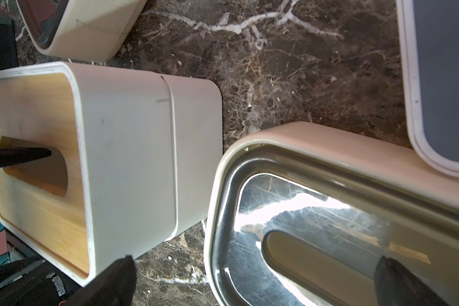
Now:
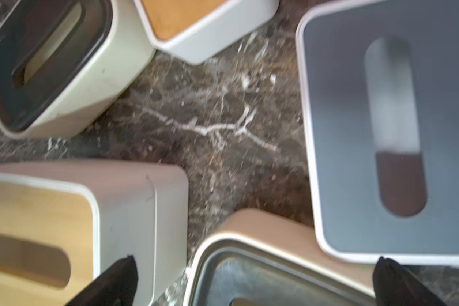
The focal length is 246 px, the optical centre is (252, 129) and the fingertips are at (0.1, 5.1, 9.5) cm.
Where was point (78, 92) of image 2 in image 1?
out of view
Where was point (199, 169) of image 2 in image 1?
[234, 80]
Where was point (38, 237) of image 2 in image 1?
[39, 138]
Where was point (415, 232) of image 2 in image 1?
out of view
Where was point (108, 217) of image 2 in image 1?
[97, 104]
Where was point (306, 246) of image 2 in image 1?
[387, 158]
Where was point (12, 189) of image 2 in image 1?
[17, 85]
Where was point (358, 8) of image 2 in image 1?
out of view
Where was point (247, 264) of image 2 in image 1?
[287, 179]
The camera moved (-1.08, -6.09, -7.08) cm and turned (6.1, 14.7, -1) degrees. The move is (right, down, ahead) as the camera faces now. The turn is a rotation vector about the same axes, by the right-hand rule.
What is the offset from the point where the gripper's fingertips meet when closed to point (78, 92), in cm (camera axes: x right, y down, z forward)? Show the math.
Same point in image 1: out of view, so can't triangulate
Depth by eye ≈ 25.4 cm
Right of the camera ≈ -18.0 cm
Down from the camera ≈ -3.6 cm
From the fingertips = (right, down, depth) - fingertips = (-18.0, -3.6, 25.4) - (0.1, 5.1, 9.5) = (-18.1, -8.7, 15.9) cm
Would closing now pinch that exact spot? no
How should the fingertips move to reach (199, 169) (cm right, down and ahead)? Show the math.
Same point in image 1: (234, 80)
Lens distortion: small, but non-square pixels can throw off triangulation
Depth by eye ≈ 28.3 cm
Right of the camera ≈ -6.0 cm
Down from the camera ≈ 4.2 cm
From the fingertips = (right, down, depth) - fingertips = (-6.0, 4.2, 28.3) - (0.1, 5.1, 9.5) = (-6.1, -0.9, 18.8) cm
Would closing now pinch that exact spot? no
